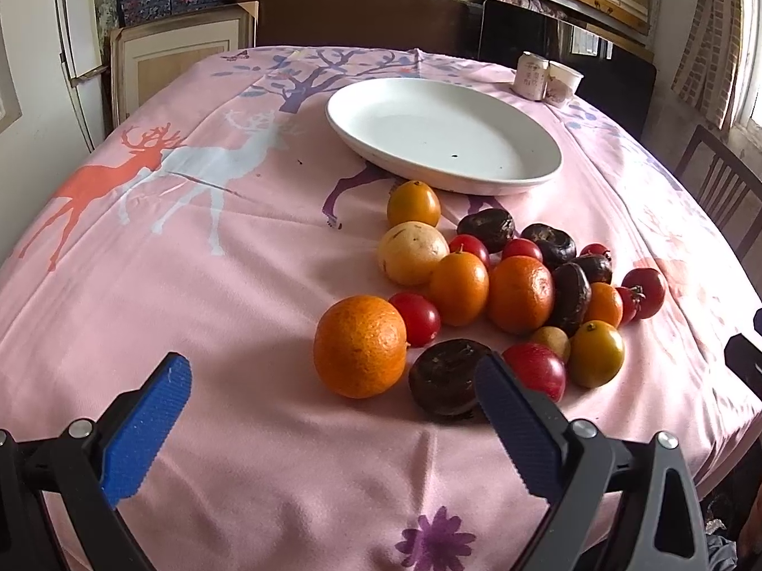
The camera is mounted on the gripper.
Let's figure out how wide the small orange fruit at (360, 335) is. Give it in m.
Roughly 0.04 meters

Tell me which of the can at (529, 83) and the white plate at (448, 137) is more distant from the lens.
The can

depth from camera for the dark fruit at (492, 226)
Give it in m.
Roughly 0.22 meters

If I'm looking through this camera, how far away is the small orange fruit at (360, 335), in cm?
Roughly 14 centimeters

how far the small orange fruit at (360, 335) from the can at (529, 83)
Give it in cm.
Roughly 64 centimeters

